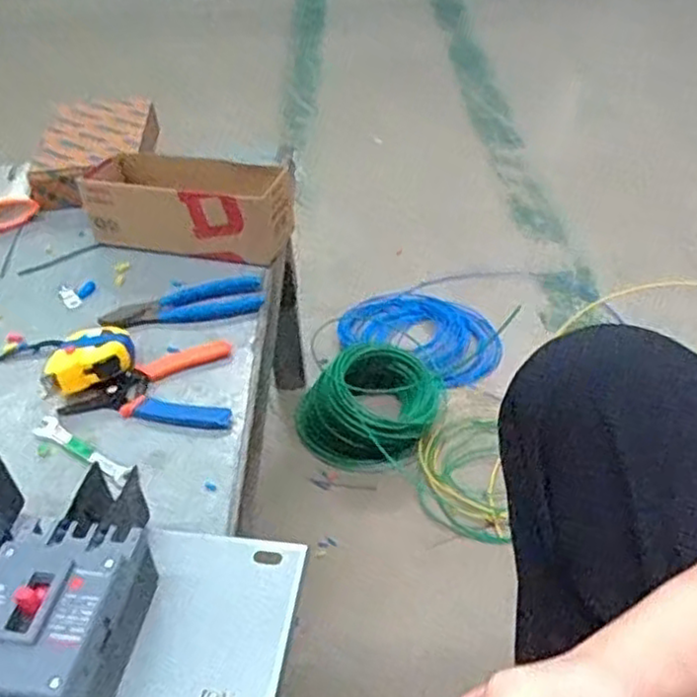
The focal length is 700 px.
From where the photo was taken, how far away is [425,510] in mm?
1030

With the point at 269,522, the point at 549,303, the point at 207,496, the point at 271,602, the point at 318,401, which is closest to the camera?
the point at 271,602

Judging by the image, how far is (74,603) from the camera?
0.378 metres

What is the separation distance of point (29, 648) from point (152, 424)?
24.7cm

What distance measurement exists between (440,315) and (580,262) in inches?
18.78

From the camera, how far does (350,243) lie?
5.836 ft

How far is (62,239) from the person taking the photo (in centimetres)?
85.2

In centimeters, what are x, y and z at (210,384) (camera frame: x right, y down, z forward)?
(-12.4, 3.2, 63.0)

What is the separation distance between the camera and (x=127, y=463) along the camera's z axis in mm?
558

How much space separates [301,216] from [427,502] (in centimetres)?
97.5

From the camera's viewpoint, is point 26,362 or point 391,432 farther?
point 391,432

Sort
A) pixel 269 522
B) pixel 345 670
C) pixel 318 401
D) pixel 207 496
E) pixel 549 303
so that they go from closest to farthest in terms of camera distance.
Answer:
pixel 207 496, pixel 345 670, pixel 269 522, pixel 318 401, pixel 549 303

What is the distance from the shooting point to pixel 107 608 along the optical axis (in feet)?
1.281

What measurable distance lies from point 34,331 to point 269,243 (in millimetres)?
262

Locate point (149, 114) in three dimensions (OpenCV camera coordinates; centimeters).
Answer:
(-29.3, -34.5, 103.2)

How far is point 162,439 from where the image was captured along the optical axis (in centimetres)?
57.6

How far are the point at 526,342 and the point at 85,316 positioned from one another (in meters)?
0.930

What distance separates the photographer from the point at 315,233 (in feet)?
5.879

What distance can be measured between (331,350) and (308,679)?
609 mm

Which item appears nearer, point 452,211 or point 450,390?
point 450,390

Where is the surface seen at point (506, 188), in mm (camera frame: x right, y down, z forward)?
(418, -424, 1850)

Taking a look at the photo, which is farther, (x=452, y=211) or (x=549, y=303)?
(x=452, y=211)

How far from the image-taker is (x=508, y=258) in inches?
66.87
